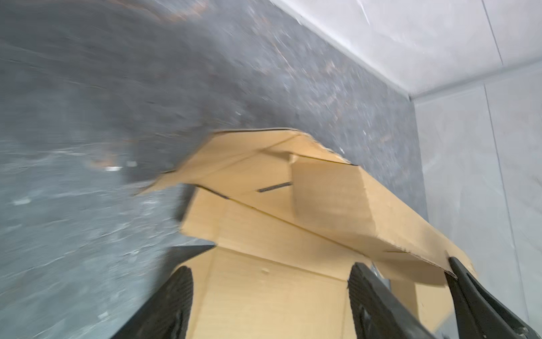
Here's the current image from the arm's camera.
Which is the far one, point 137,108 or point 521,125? point 521,125
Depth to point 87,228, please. approximately 190 mm
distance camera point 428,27 approximately 464 mm
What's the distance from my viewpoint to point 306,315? approximately 342 mm
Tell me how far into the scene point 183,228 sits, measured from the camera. approximately 238 mm
